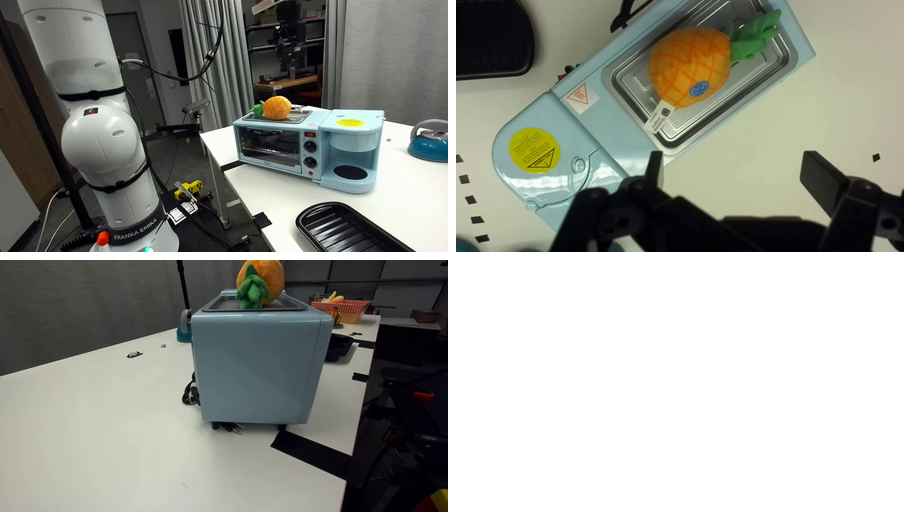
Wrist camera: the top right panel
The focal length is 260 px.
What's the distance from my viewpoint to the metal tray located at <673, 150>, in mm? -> 359mm
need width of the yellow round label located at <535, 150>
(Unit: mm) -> 64mm
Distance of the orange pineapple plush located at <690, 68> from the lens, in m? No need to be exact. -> 0.26m
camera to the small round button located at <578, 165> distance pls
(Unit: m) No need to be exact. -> 0.35m
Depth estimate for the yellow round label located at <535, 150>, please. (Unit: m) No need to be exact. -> 0.34m
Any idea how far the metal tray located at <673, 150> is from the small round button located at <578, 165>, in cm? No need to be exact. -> 13cm
